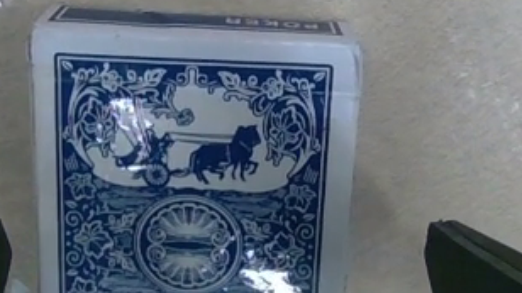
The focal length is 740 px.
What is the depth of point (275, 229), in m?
0.152
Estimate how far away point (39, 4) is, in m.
0.162
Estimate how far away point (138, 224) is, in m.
0.153
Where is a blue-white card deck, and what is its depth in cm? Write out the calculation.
Pixel: (197, 105)
Endpoints: (40, 213), (346, 230)
Apparent span = √((346 - 40)² + (230 - 213)²) = 306 px
Real span ≈ 6.4 cm
Distance from the camera = focal length · real span / apparent span = 740 · 6.4 / 306 = 15.5 cm
